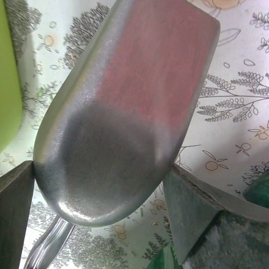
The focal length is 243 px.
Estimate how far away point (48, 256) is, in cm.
18.4
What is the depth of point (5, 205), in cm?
9.7
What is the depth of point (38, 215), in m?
0.276
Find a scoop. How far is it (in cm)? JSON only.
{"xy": [124, 112], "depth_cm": 11.6}
